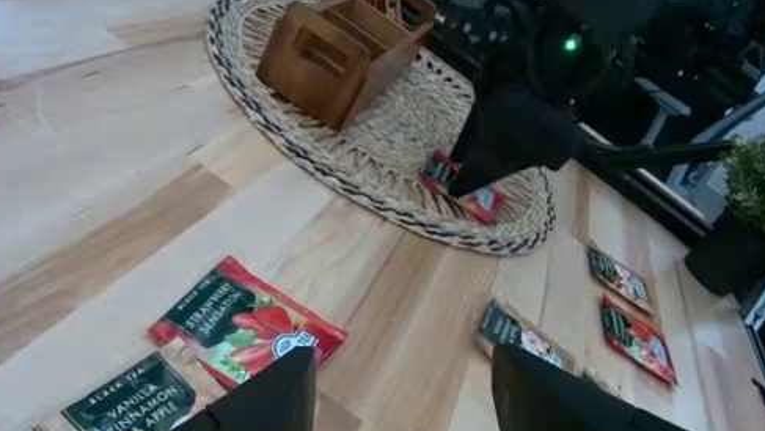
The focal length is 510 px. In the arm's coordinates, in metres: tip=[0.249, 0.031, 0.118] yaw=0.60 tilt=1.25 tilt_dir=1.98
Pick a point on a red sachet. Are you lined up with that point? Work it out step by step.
Red sachet: at (248, 323)
Spot straight below the gripper: below the image
Error right in the image ≈ -0.011 m
Error up in the image ≈ 0.104 m
Image right, in the arm's axes = (cos(yaw), sin(yaw)) = (cos(0.60), sin(0.60)) = (0.825, 0.565)
Image up, in the arm's axes = (-sin(yaw), cos(yaw)) = (-0.565, 0.825)
Move = error right * image right + error up * image up = -0.011 * (0.825, 0.565) + 0.104 * (-0.565, 0.825) = (-0.068, 0.080) m
Target = tip + move = (0.249, 0.031) + (-0.068, 0.080) = (0.181, 0.111) m
Distance to move = sqrt((-0.068)^2 + 0.080^2) = 0.105 m
Lined up (within 0.02 m)? 0.105 >= 0.02, so no
